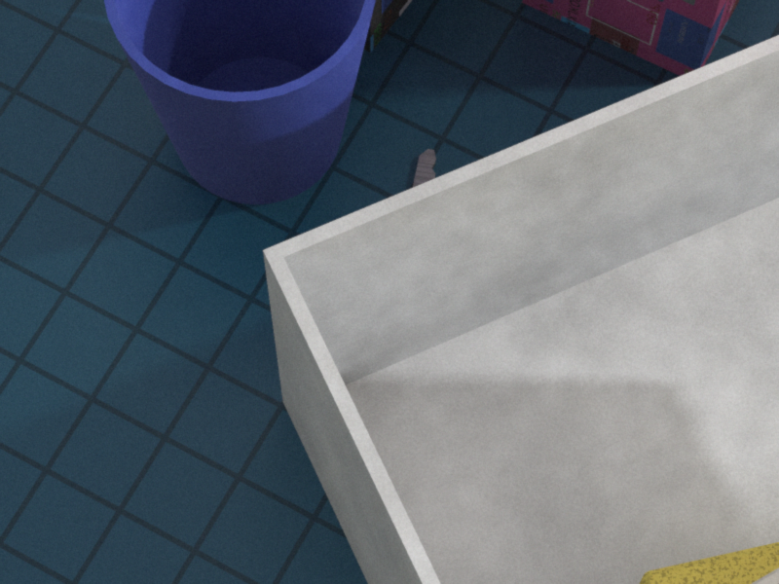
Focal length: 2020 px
Prompt: I want to know how far pixel column 265, row 341 is from the cup located at column 247, row 55.
Response: 4.0in

Prompt: How far is pixel column 273, row 172 away from pixel column 591, row 583?
Response: 6.3in

Prompt: Give me the depth of pixel column 273, row 172.
Response: 25.0in

Prompt: In this photo, does pixel column 265, row 341 lie less than 10in from the point the shot was taken from? True or false?
Response: False

Prompt: The cup located at column 247, row 55 is how far from the camera?
Response: 26.8in

